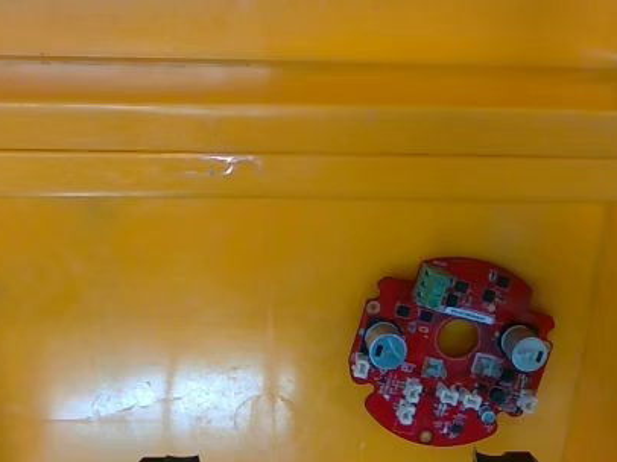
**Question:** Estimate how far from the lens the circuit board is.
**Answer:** Around 25.2 centimetres.

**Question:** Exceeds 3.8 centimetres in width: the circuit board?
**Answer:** Yes

